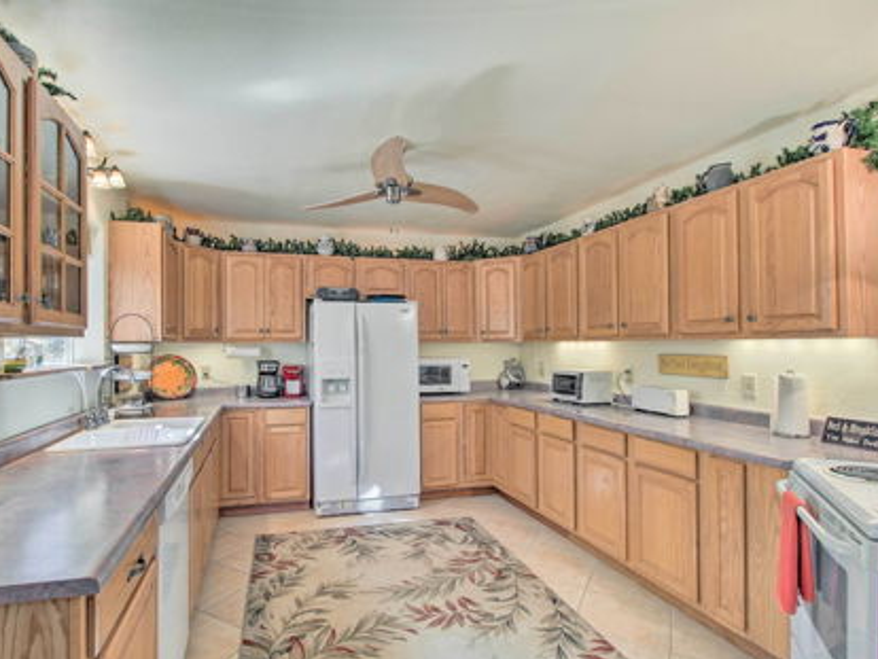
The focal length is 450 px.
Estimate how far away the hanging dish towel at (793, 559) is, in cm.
141.0
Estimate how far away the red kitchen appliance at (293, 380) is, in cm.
383.2
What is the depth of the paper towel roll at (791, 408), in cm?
206.8
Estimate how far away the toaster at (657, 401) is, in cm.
269.9
